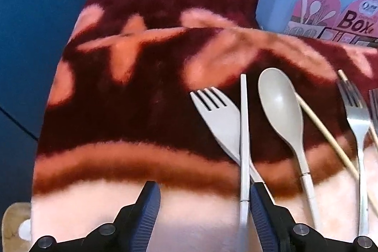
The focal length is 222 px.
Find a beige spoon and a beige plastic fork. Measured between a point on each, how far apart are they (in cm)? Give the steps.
Beige spoon: pixel (283, 107), depth ≈ 14.7 cm
Beige plastic fork: pixel (216, 116), depth ≈ 14.3 cm
Gap across the image ≈ 4.8 cm
Depth gap = 14.7 − 14.3 = 0.4 cm
Straight-line distance = √(gap across the image² + depth gap²) = √(4.8² + 0.4²) = 4.8 cm
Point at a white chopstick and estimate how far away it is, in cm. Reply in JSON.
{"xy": [244, 142], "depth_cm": 13.5}
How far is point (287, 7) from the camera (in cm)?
17.5
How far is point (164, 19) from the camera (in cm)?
21.3
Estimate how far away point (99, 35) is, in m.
0.188
